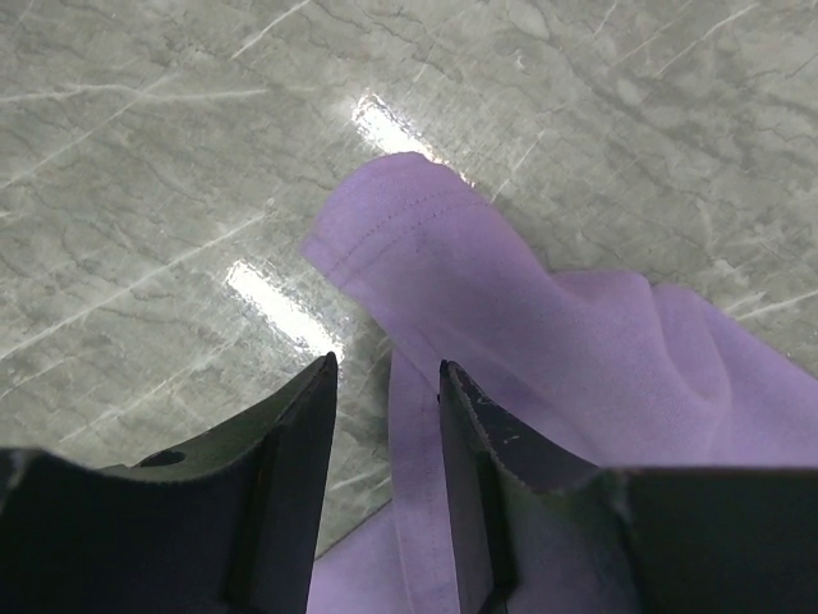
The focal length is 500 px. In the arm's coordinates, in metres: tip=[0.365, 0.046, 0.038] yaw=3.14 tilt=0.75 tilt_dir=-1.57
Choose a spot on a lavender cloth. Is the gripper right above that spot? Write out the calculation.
Lavender cloth: at (629, 371)
Going straight down, the gripper lands at: (390, 353)
Offset right in the image ≈ 0.070 m
Offset up in the image ≈ 0.001 m
Image right, in the arm's axes = (cos(yaw), sin(yaw)) = (cos(3.14), sin(3.14)) = (-1.000, 0.002)
Image up, in the arm's axes = (-sin(yaw), cos(yaw)) = (-0.002, -1.000)
Move = offset right * image right + offset up * image up = 0.070 * (-1.000, 0.002) + 0.001 * (-0.002, -1.000) = (-0.070, -0.001) m
Goal = tip + move = (0.365, 0.046) + (-0.070, -0.001) = (0.295, 0.045) m
Length of the move = sqrt((-0.070)^2 + (-0.001)^2) = 0.070 m
Lined up (within 0.02 m)? 0.070 >= 0.02, so no
